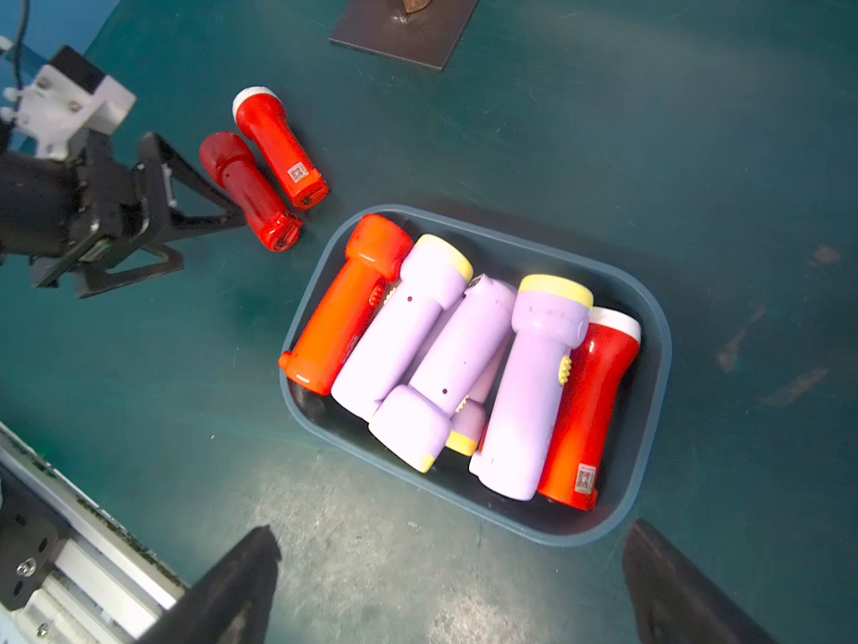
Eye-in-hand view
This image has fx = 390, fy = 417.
Would moving the gripper 11 centimetres in its pointing direction leave it still before the orange-red flashlight @ <344, 310>?
Answer: yes
26 centimetres forward along the gripper axis — would that still leave it short of the blue-grey storage box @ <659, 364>?
Answer: no
In the direction the gripper is pointing, how far off is the white-headed red flashlight @ <593, 406>?
Answer: about 14.3 centimetres
how far left-right is the white-headed red flashlight @ <593, 406> relative to the hand
Answer: 9.8 centimetres to the right
How far do the fingertips need to slide left or right to match up with the blue-grey storage box?
Answer: 13.4 centimetres to the right
What lateral correction lines the TCP up with the orange-red flashlight @ <344, 310>?
Answer: 6.6 centimetres to the left
